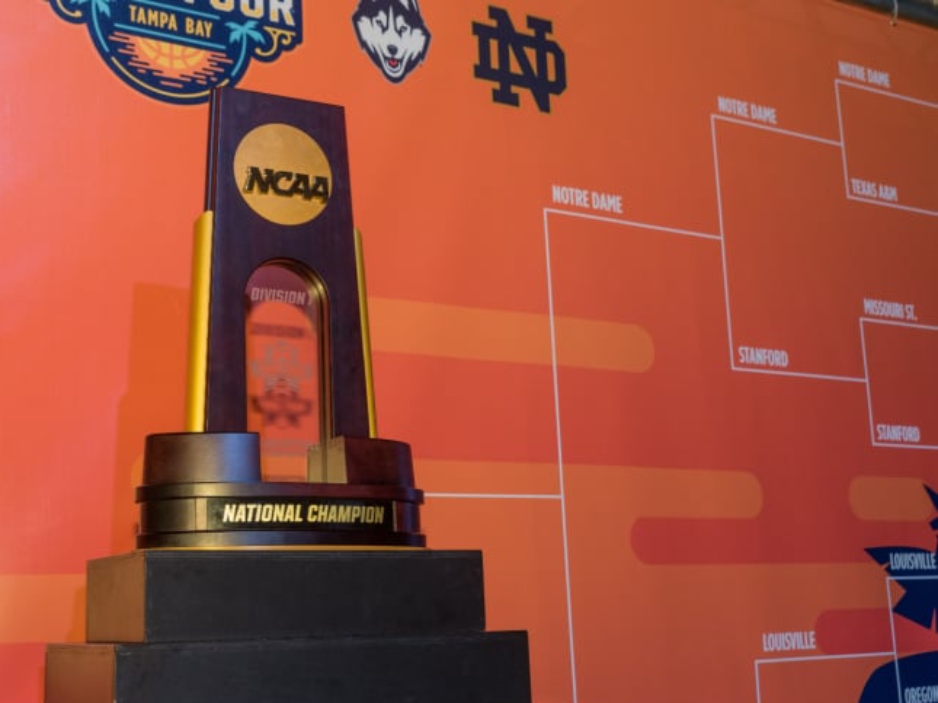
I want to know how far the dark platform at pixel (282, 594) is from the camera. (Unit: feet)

Roughly 8.0 feet

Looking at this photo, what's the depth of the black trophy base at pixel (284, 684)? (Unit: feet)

Roughly 7.9 feet

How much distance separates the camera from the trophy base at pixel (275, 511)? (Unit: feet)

Roughly 8.2 feet

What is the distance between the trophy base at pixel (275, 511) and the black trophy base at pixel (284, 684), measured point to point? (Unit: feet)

Roughly 0.8 feet

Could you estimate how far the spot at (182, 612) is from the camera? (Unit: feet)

Roughly 7.9 feet

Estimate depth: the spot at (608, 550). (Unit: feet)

Roughly 11.3 feet

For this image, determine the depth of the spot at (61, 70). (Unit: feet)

Roughly 10.2 feet

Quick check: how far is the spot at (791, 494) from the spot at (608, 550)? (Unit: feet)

Roughly 1.6 feet

